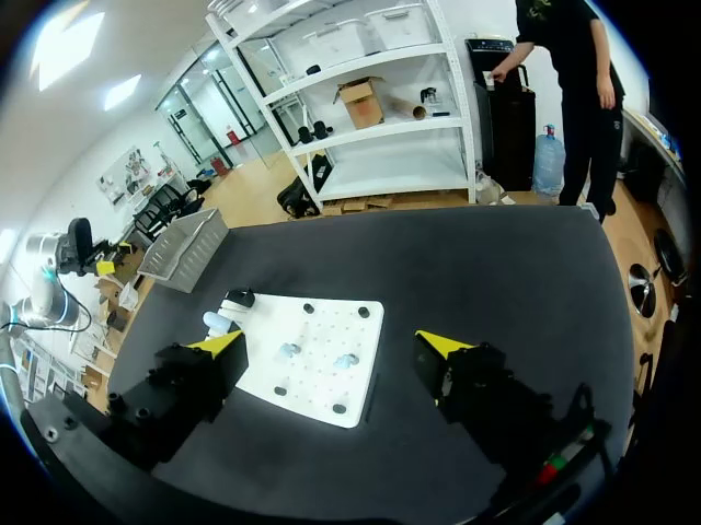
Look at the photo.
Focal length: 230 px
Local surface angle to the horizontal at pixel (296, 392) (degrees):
1
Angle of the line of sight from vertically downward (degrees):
44
